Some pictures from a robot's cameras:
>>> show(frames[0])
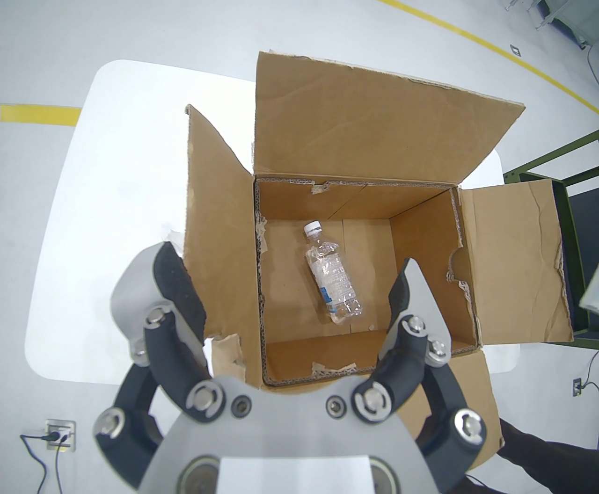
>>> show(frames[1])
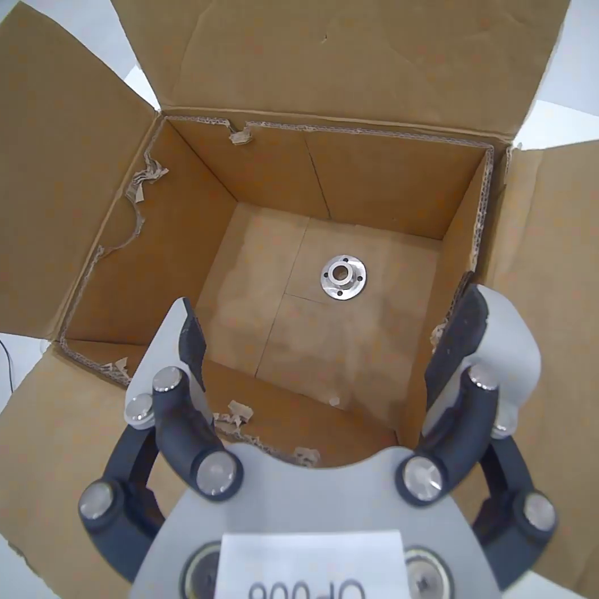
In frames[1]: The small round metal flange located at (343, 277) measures 2.2 in across.
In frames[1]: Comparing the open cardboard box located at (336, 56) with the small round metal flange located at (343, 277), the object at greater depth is the small round metal flange.
